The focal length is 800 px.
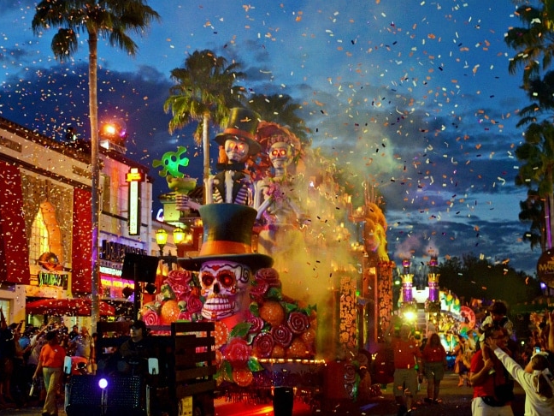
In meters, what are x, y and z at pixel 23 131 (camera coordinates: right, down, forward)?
(-10.82, -3.27, 34.00)

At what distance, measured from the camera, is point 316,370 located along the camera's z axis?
732 inches

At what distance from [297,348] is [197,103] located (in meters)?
20.6

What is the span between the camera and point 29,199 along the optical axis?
3435cm

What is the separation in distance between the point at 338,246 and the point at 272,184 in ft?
11.5

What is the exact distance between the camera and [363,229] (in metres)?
28.8

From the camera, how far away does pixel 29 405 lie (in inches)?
783

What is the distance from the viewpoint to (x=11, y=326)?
20692 mm

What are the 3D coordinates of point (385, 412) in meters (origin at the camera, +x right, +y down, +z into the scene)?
(2.47, 4.65, 18.26)

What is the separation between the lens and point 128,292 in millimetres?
15679

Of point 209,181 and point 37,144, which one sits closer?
point 209,181

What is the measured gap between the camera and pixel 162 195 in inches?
1805

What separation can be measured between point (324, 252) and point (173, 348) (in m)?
11.2

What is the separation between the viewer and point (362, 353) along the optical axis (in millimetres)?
22787

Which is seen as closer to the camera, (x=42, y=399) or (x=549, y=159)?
(x=42, y=399)

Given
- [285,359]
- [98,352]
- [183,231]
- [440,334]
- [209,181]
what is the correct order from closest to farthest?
[98,352]
[285,359]
[209,181]
[183,231]
[440,334]

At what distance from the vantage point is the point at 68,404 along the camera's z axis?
11140mm

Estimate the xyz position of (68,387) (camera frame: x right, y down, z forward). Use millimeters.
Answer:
(-2935, 2525, 11241)

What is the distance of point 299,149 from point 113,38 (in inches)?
400

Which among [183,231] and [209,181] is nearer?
[209,181]

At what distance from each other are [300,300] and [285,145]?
4988mm

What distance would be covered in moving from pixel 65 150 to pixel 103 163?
16.9ft

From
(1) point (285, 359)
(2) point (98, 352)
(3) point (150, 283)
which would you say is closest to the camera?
(2) point (98, 352)
